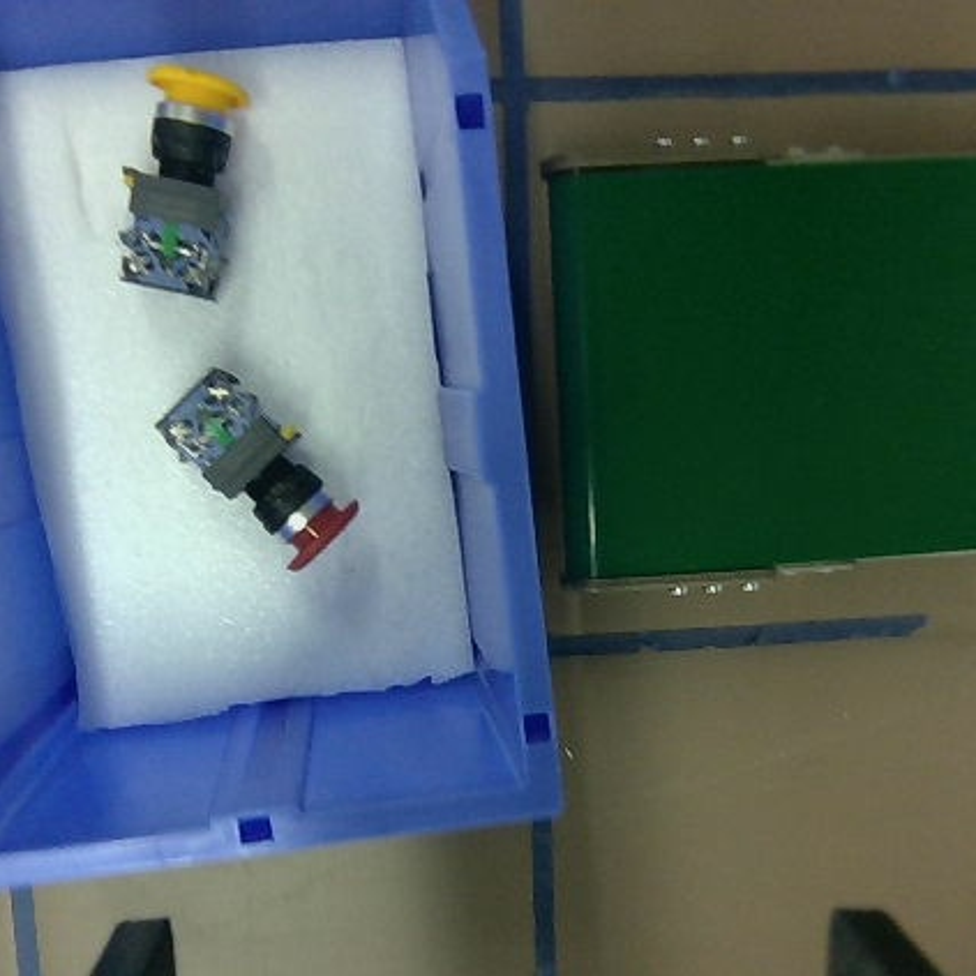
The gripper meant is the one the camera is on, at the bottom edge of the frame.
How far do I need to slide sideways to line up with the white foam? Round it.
0.11 m to the left
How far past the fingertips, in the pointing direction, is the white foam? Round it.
about 0.28 m
